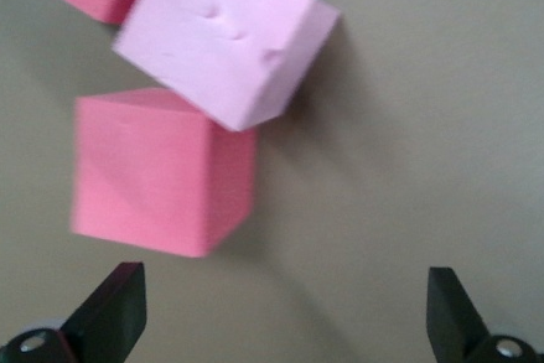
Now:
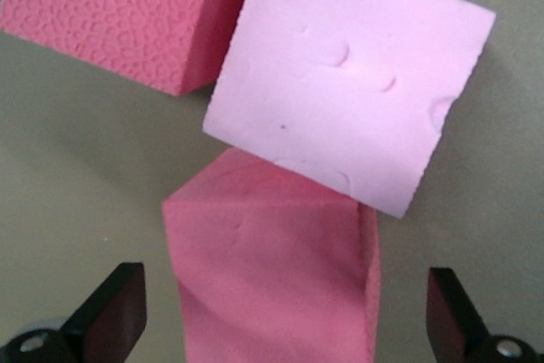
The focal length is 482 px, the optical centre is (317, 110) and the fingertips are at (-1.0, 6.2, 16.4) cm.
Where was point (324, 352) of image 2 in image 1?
[169, 226]
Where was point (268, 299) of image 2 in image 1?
[138, 179]
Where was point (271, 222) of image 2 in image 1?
[147, 122]
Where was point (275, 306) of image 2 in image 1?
[142, 186]
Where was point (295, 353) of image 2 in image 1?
[150, 225]
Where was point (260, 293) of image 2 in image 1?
[134, 174]
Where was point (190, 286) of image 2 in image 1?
[86, 162]
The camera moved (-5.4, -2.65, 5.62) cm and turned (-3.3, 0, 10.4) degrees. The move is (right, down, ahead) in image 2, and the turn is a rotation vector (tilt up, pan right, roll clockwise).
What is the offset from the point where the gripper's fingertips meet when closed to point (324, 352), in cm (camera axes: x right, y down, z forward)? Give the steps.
Match in image 1: (169, 226)
Lens distortion: small
Without the rotation = (169, 226) rotated by (3.3, 0, -10.4) degrees = (192, 221)
Parallax in x = 192 - 324 = -132 px
Pixels from centre = 192 - 317 = -125 px
Depth = (focal length * move right - pixels from centre * move ahead) / parallax = (482 * (-5.4) - (-125) * 5.62) / (-132) = (-2602.8 - (-702.5)) / (-132) = -1900.3 / (-132) = 14.4 cm
Right of the camera = (x - centre x) * depth / focal length = (324 - 317) * 14.4 / 482 = 0.2 cm
Down from the camera = (y - centre y) * depth / focal length = (352 - 110) * 14.4 / 482 = 7.2 cm
Offset = (right, down, depth) - fingertips = (0.2, 7.2, 14.4) - (-1.0, 6.2, 16.4) = (1.2, 1.0, -2.0) cm
Is that point where the fingertips would close? yes
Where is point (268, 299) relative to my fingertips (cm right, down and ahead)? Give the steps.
Match in image 1: (138, 179)
Lens distortion: small
Without the rotation = (138, 179) rotated by (3.3, 0, -10.4) degrees = (152, 182)
Parallax in y = 182 - 299 = -117 px
Pixels from centre = 182 - 110 = 72 px
Depth = (focal length * move down - pixels from centre * move ahead) / parallax = (482 * (-2.65) - 72 * 5.62) / (-117) = (-1277.3 - 404.64) / (-117) = -1681.94 / (-117) = 14.4 cm
Right of the camera = (x - centre x) * depth / focal length = (268 - 317) * 14.4 / 482 = -1.5 cm
Down from the camera = (y - centre y) * depth / focal length = (299 - 110) * 14.4 / 482 = 5.6 cm
Offset = (right, down, depth) - fingertips = (-1.5, 5.6, 14.4) - (-1.0, 6.2, 16.4) = (-0.5, -0.6, -2.0) cm
Is that point where the fingertips would close? yes
